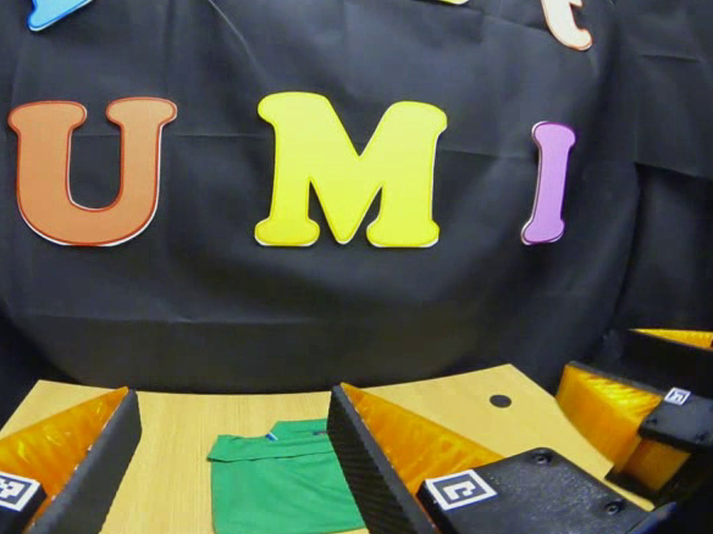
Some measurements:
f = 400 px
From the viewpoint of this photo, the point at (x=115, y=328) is 60 cm away.
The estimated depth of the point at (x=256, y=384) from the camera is 71 cm.
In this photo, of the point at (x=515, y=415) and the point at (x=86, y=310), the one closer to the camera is the point at (x=86, y=310).
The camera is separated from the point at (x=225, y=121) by 58 cm.
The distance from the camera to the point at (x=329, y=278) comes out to 70 cm.
